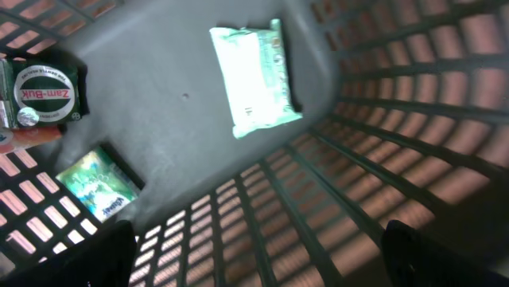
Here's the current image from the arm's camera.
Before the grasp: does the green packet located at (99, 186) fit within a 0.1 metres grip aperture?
yes
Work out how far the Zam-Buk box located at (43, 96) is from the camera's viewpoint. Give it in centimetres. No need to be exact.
26
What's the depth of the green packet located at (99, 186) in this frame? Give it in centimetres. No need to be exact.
29
